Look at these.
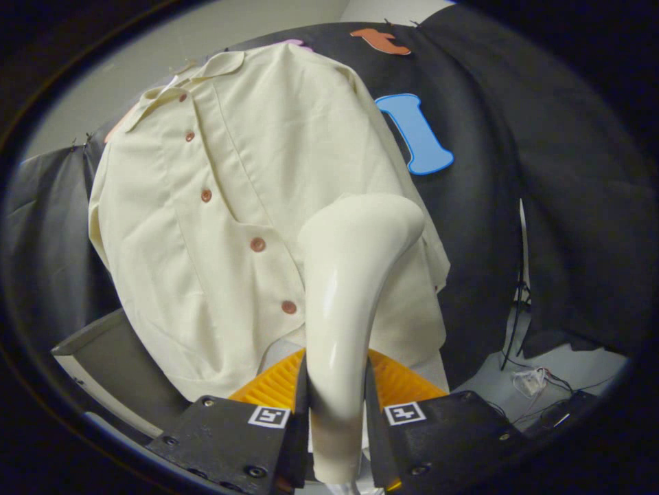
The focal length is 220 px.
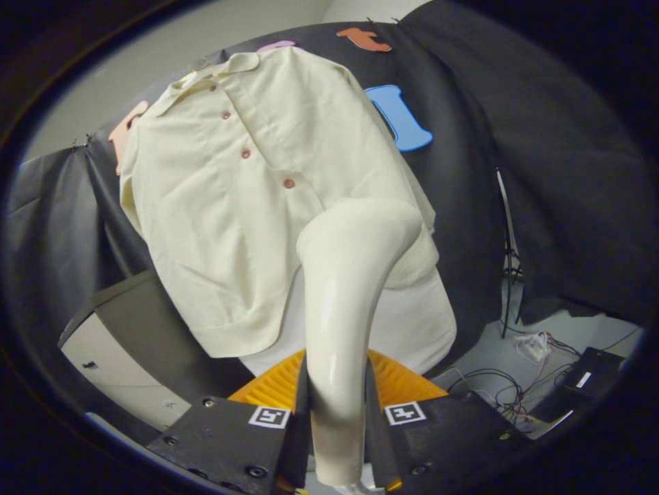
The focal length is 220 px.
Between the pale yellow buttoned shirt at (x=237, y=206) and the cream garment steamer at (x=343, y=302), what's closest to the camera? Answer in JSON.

{"estimate": "cream garment steamer"}

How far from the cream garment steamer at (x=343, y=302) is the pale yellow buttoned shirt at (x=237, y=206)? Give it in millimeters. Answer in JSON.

{"estimate_mm": 230}

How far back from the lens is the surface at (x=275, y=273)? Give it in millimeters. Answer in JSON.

{"estimate_mm": 282}

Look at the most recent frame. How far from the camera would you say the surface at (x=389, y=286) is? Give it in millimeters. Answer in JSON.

{"estimate_mm": 301}

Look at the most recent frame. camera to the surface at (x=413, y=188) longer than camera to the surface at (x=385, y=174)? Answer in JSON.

{"estimate": true}

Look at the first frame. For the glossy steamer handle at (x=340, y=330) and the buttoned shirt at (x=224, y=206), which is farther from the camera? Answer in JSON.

{"estimate": "buttoned shirt"}

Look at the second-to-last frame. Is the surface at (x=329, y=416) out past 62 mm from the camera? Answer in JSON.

{"estimate": true}

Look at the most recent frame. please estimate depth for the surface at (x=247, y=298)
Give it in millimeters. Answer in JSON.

{"estimate_mm": 285}

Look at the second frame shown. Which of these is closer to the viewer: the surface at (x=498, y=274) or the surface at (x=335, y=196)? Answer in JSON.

{"estimate": "surface at (x=335, y=196)"}

